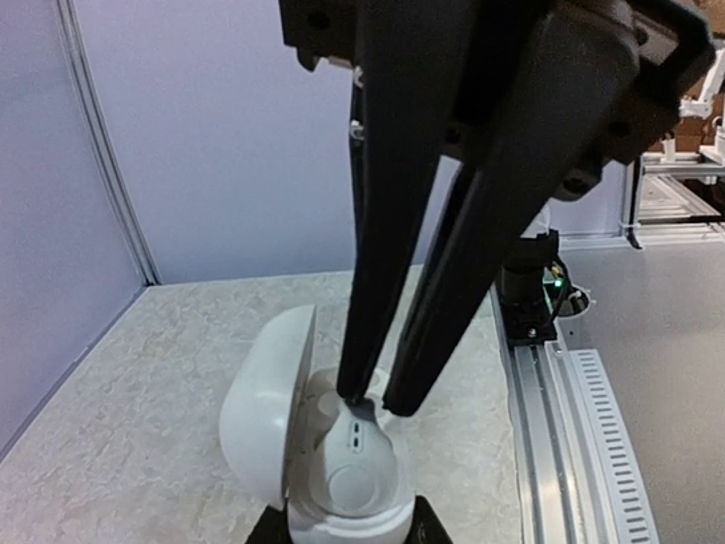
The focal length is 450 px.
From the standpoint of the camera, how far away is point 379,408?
85 millimetres

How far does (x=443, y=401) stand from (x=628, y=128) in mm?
456

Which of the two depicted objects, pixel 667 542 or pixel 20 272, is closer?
pixel 667 542

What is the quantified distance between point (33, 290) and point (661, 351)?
0.981 metres

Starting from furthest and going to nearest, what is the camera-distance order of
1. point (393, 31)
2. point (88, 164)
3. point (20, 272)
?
point (88, 164), point (20, 272), point (393, 31)

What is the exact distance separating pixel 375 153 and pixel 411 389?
0.041 metres

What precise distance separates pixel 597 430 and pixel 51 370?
0.847 meters

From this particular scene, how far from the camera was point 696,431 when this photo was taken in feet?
1.261

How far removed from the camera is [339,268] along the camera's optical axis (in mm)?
904

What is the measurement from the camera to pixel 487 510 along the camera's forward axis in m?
0.374

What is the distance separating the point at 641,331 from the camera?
54.2 cm

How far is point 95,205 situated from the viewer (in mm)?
825

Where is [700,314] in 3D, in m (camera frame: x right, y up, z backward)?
(0.503, -0.059, -0.544)

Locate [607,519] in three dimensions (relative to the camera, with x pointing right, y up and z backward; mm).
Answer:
(227, -224, -332)

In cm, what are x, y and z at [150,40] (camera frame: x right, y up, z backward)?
(-39.8, 44.5, -72.2)

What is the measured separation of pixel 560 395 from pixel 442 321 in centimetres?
48.1

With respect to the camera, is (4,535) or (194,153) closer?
(4,535)

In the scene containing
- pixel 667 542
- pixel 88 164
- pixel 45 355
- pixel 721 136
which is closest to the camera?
pixel 667 542

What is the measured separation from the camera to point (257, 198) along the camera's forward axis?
857mm

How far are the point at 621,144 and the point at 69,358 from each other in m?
0.892

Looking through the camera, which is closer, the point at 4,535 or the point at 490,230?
the point at 490,230

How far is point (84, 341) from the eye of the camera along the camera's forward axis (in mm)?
764

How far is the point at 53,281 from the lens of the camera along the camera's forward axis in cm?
69.9
